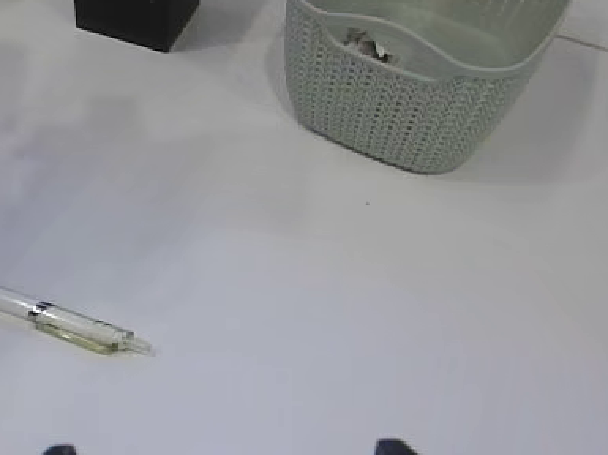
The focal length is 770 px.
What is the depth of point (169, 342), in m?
0.403
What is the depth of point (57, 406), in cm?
37.5
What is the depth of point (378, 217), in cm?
47.2
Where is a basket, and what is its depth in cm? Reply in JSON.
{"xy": [412, 48], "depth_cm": 43.1}
